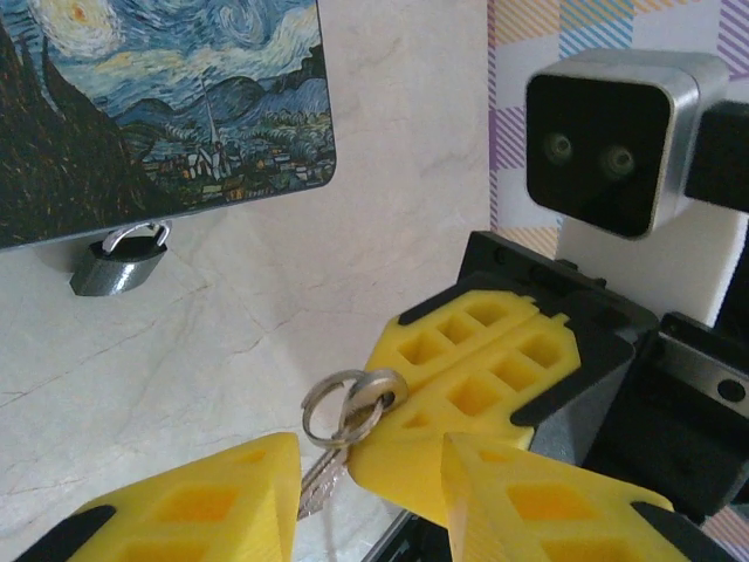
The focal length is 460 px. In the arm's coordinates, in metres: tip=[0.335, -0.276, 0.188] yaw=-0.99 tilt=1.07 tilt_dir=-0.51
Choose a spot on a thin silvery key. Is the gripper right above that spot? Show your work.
Thin silvery key: pixel (376, 392)
Going straight down, the gripper lands at: (12, 365)
Offset right in the image: about 0.009 m
Offset up in the image: about 0.010 m, ignoring height (the point only appears below the landing spot because of the viewpoint)
Image right, in the arm's axes = (cos(yaw), sin(yaw)) = (cos(-0.99), sin(-0.99)) = (0.549, -0.836)
Image up, in the arm's axes = (-sin(yaw), cos(yaw)) = (0.836, 0.549)
Move = offset right * image right + offset up * image up = 0.009 * (0.549, -0.836) + 0.010 * (0.836, 0.549) = (0.013, -0.002) m
New position = tip + move = (0.335, -0.276) + (0.013, -0.002) = (0.348, -0.278) m
Length of the move = sqrt(0.013^2 + (-0.002)^2) = 0.013 m
Lined up (within 0.02 m)? 0.013 < 0.02, so yes
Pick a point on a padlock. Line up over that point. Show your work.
Padlock: pixel (118, 264)
Going straight down, the gripper lands at: (12, 365)
Offset right in the image: about 0.026 m
Offset up in the image: about 0.040 m
Image right, in the arm's axes = (cos(yaw), sin(yaw)) = (cos(-0.99), sin(-0.99)) = (0.549, -0.836)
Image up, in the arm's axes = (-sin(yaw), cos(yaw)) = (0.836, 0.549)
Move = offset right * image right + offset up * image up = 0.026 * (0.549, -0.836) + 0.040 * (0.836, 0.549) = (0.048, 0.000) m
New position = tip + move = (0.335, -0.276) + (0.048, 0.000) = (0.383, -0.276) m
Length of the move = sqrt(0.048^2 + 0.000^2) = 0.048 m
Lined up before the move (within 0.02 m)? 0.048 >= 0.02, so no
